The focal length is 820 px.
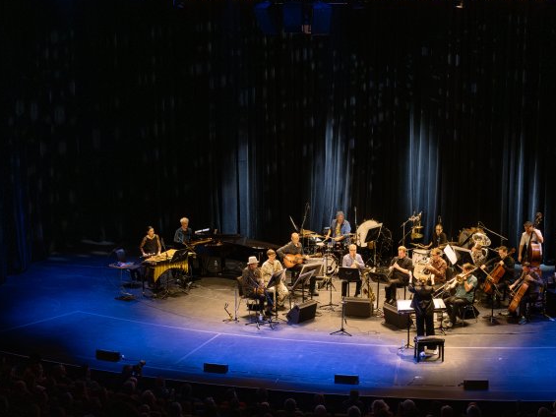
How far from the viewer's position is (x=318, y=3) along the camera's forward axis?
1398 centimetres

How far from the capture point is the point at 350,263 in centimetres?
1427

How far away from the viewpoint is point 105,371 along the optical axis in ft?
36.9

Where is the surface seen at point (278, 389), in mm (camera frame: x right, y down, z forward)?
(1, 2309, 10348)

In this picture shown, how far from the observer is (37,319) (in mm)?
14057

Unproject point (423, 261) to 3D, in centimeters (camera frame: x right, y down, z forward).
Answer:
(253, 92, 1413)

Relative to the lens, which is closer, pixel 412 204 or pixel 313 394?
pixel 313 394

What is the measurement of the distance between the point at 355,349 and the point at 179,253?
4.96 m

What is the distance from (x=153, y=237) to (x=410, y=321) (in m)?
5.69

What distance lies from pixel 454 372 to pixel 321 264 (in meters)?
4.27

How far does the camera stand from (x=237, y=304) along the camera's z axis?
14942mm

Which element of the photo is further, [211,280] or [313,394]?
[211,280]

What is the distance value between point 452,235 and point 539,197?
2147mm

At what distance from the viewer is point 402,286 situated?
561 inches

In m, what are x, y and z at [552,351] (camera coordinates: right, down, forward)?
(4.10, 2.14, 12.08)

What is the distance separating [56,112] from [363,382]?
11.6 metres

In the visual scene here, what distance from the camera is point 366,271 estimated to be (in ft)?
48.3

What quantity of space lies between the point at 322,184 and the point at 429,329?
7.85 meters

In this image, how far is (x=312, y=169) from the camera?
779 inches

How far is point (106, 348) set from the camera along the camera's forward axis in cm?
1229
